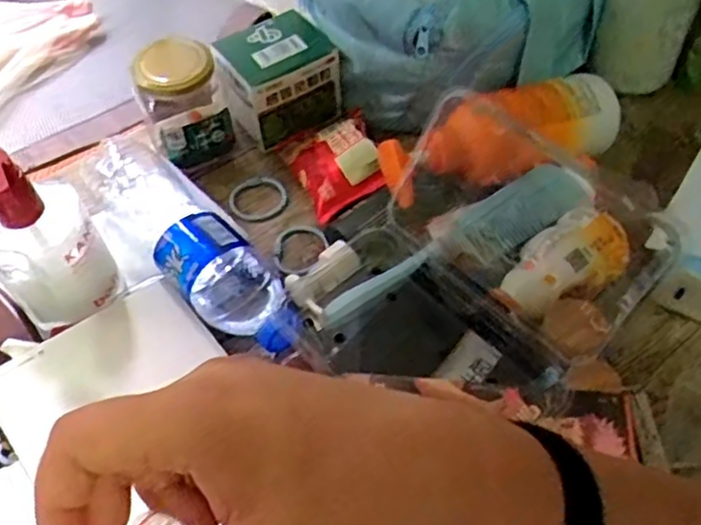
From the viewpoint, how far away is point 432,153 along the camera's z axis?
0.494 metres

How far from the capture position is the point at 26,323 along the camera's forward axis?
1.539 feet

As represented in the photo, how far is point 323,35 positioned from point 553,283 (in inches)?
11.43

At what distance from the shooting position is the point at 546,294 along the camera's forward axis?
0.447 meters

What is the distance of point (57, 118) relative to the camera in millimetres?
905

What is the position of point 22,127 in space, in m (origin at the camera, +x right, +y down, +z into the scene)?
(-0.440, -0.181, 0.879)

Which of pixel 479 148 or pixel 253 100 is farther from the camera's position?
pixel 253 100

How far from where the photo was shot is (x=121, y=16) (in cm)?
105.0

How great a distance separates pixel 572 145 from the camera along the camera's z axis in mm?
508

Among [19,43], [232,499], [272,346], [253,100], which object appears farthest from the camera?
[19,43]

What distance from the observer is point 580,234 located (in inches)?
17.92

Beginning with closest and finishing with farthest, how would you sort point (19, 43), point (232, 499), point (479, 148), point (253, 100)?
point (232, 499) < point (479, 148) < point (253, 100) < point (19, 43)

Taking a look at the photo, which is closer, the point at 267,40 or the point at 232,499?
the point at 232,499

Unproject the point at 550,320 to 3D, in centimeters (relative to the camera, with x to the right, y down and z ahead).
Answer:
(13.5, 4.0, 44.3)

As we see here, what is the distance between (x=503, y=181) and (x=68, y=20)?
2.665 feet

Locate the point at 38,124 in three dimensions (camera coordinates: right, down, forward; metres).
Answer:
(-0.423, -0.188, 0.890)

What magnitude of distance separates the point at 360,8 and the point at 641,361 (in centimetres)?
33.0

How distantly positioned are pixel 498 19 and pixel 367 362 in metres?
0.278

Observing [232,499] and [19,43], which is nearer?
[232,499]

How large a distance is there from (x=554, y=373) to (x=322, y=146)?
27.0 cm

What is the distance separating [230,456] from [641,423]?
0.331 meters

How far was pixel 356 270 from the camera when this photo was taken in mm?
496

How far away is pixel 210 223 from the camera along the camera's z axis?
47.8 cm
